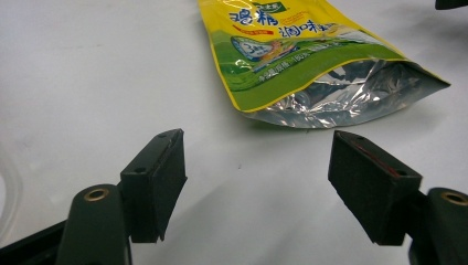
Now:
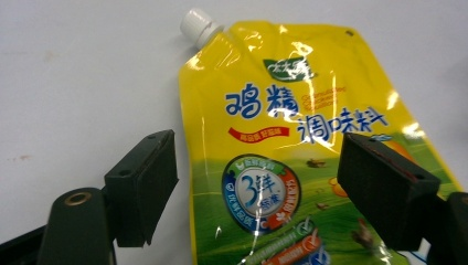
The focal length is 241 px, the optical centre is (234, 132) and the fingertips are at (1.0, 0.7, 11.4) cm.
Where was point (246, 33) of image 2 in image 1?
out of view
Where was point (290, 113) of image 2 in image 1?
[273, 23]
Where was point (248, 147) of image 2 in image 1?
[247, 35]
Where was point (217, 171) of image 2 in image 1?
[227, 37]
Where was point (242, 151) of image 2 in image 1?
[243, 35]
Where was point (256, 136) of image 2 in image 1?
[251, 32]
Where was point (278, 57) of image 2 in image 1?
[261, 2]
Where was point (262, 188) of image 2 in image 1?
[257, 49]
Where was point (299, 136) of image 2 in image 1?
[280, 35]
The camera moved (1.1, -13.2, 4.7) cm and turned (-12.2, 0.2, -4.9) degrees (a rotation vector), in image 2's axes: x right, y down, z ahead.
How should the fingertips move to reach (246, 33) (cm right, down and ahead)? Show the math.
Match in image 1: out of view, so can't triangulate
Depth by eye ≈ 16.9 cm
Right of the camera = (x - centre x) × depth / focal length = (246 - 234) × 16.9 / 241 = 0.8 cm
Down from the camera = (y - centre y) × depth / focal length = (33 - 132) × 16.9 / 241 = -6.9 cm
From the fingertips = (right, down, depth) - fingertips = (0.8, -6.9, 16.9) - (1.0, 0.7, 11.4) = (-0.2, -7.6, 5.5) cm
Between the fingers? no
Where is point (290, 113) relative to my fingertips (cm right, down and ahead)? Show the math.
Match in image 1: (273, 23)
Lens distortion: small
Without the rotation = (273, 23) rotated by (12.2, -0.2, 4.9) degrees = (290, -42)
Shift in y = -42 - 113 = -155 px
Pixels from centre = -42 - 132 = -174 px
Depth = (focal length × move down - pixels from centre × move ahead) / shift = (241 × (-13.2) - (-174) × 4.7) / (-155) = (-3181.2 - (-817.8)) / (-155) = -2363.4 / (-155) = 15.2 cm
Right of the camera = (x - centre x) × depth / focal length = (290 - 234) × 15.2 / 241 = 3.5 cm
Down from the camera = (y - centre y) × depth / focal length = (113 - 132) × 15.2 / 241 = -1.2 cm
From the fingertips = (right, down, depth) - fingertips = (3.5, -1.2, 15.2) - (1.0, 0.7, 11.4) = (2.5, -1.9, 3.8) cm
Between the fingers? no
